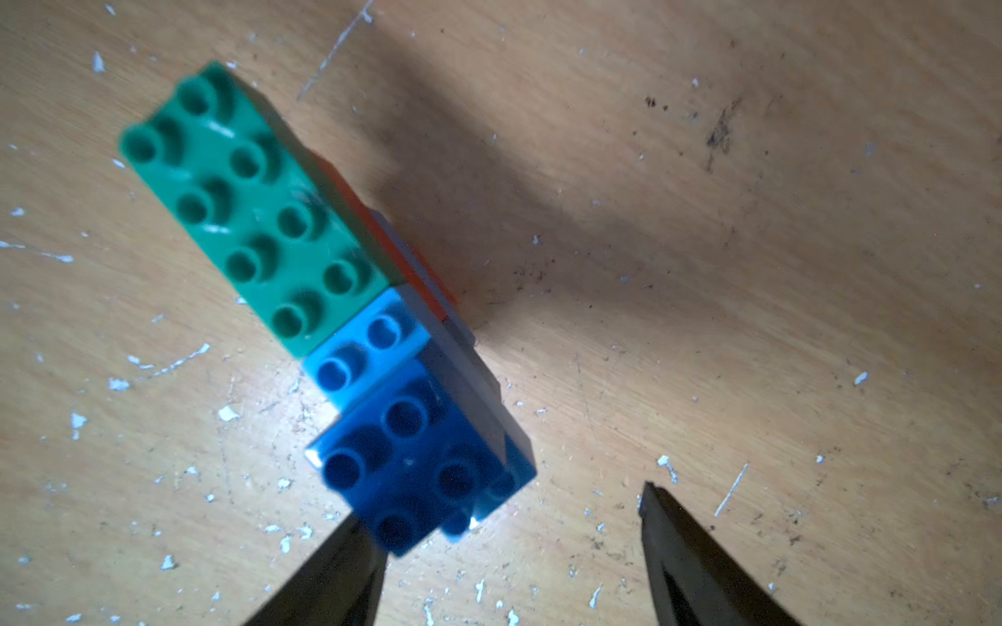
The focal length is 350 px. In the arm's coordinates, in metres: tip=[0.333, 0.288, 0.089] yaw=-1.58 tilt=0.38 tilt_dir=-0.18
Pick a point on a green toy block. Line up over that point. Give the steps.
Green toy block: pixel (217, 155)
Spot straight below the gripper: (495, 407)
Gap right in the picture ~ -0.059 m
Gap up in the picture ~ 0.081 m
Picture right, in the arm's axes = (cos(yaw), sin(yaw)) = (cos(-1.58), sin(-1.58)) = (-0.009, -1.000)
Picture up, in the arm's axes = (-sin(yaw), cos(yaw)) = (1.000, -0.009)
Move = gap right * picture right + gap up * picture up = -0.059 * (-0.009, -1.000) + 0.081 * (1.000, -0.009) = (0.082, 0.058) m
Target = tip + move = (0.333, 0.288) + (0.082, 0.058) = (0.415, 0.346) m
Distance to move = sqrt(0.082**2 + 0.058**2) = 0.100 m
Lined up to begin with (within 0.02 m)? 0.100 >= 0.02, so no
